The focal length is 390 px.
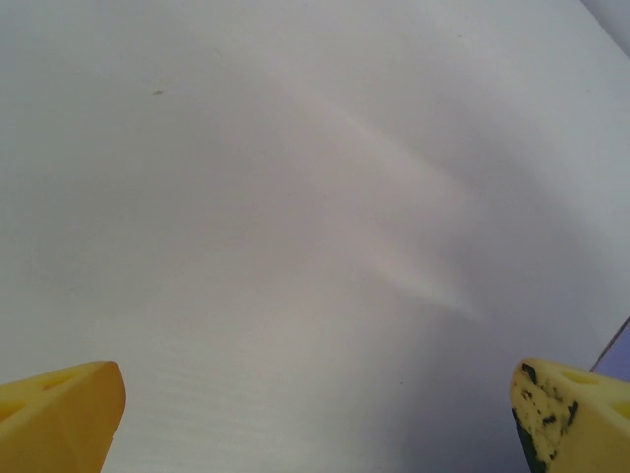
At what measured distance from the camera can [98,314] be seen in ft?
0.460

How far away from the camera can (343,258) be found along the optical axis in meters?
0.199

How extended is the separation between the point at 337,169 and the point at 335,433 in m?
0.131

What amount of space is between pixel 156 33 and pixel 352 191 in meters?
0.119

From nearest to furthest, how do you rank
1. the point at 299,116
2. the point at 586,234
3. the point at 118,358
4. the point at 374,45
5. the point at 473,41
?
the point at 118,358
the point at 299,116
the point at 374,45
the point at 473,41
the point at 586,234

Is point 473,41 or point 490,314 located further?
point 473,41

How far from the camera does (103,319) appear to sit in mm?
141

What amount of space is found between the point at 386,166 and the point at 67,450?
0.194 m

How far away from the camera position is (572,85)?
365mm

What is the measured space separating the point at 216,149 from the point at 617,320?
1.237 ft

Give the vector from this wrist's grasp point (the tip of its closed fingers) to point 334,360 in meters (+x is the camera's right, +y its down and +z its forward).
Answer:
(0.009, 0.025, 0.095)

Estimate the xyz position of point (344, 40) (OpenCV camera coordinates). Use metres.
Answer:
(0.019, -0.113, 0.223)

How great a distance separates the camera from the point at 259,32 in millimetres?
194

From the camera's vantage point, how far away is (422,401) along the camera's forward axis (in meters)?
0.213

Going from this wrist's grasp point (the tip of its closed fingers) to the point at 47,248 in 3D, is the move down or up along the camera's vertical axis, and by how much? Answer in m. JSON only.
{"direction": "up", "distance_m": 0.030}

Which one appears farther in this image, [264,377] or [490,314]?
[490,314]

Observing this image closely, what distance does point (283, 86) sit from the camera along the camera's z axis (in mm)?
197

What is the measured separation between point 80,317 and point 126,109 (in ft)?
0.272

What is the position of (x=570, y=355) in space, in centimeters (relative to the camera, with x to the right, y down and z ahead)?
(20.0, 9.1, 29.5)

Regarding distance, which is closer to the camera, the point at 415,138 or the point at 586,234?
the point at 415,138

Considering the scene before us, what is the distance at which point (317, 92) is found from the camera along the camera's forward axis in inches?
8.15

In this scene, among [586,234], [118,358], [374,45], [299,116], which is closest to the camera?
[118,358]

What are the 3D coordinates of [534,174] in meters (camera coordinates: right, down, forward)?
(0.178, -0.049, 0.306)

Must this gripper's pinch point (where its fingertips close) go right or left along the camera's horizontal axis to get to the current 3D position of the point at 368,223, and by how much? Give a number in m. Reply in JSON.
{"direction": "right", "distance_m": 0.029}

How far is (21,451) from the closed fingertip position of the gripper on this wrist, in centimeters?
5.9

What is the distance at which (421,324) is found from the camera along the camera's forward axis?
8.69 inches

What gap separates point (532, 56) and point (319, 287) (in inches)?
11.79
